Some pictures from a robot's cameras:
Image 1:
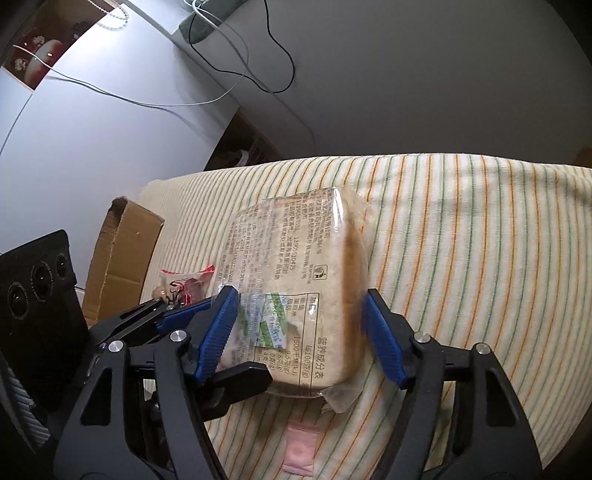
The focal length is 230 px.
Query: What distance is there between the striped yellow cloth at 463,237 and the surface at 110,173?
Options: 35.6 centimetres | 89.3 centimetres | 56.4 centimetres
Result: 56.4 centimetres
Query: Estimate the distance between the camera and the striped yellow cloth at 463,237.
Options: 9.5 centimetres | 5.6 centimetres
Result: 9.5 centimetres
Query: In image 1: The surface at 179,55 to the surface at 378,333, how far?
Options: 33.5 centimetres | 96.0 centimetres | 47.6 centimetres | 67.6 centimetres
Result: 67.6 centimetres
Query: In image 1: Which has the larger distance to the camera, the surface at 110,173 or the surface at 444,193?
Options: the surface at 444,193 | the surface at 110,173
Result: the surface at 110,173
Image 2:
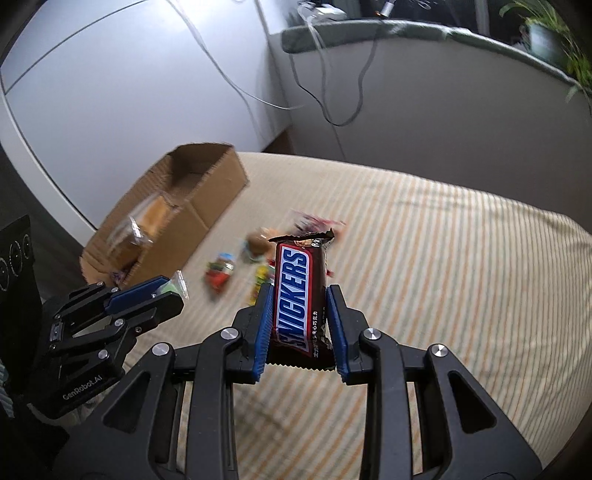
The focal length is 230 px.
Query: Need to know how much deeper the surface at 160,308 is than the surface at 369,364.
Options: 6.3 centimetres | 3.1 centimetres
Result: 6.3 centimetres
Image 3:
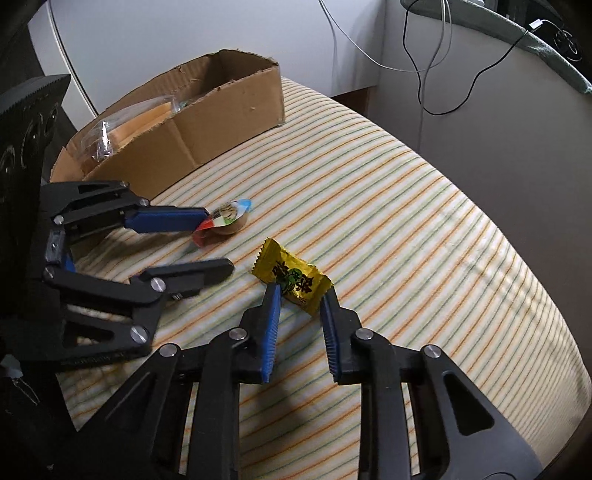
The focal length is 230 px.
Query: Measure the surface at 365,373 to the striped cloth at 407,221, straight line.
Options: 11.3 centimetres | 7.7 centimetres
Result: 11.3 centimetres
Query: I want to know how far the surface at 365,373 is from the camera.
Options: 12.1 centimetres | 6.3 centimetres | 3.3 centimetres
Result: 6.3 centimetres
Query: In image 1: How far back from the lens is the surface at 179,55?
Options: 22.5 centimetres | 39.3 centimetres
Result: 39.3 centimetres
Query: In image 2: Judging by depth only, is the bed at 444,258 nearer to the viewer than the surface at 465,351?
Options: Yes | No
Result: No
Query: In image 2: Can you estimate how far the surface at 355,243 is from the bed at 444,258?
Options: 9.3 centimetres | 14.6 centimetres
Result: 9.3 centimetres
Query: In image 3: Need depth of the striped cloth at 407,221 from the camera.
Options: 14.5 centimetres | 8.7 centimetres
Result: 14.5 centimetres
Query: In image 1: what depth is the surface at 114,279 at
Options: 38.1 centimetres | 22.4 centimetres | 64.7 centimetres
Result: 22.4 centimetres
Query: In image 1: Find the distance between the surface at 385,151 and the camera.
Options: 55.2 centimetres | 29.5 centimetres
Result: 55.2 centimetres
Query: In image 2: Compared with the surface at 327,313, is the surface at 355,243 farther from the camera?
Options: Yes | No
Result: Yes
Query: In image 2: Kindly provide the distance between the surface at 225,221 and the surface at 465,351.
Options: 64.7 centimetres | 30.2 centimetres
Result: 30.2 centimetres
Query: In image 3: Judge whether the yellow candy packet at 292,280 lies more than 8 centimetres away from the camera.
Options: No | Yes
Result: Yes
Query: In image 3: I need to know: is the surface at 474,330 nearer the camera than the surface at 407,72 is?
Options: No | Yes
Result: Yes
